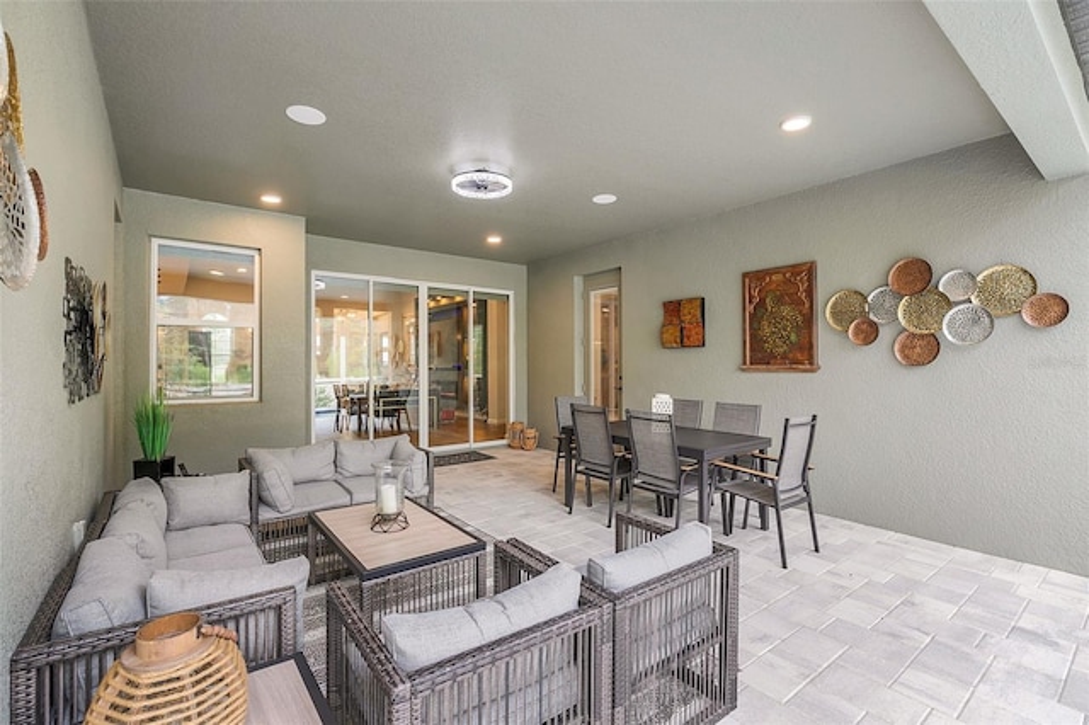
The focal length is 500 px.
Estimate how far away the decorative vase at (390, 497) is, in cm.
272.1
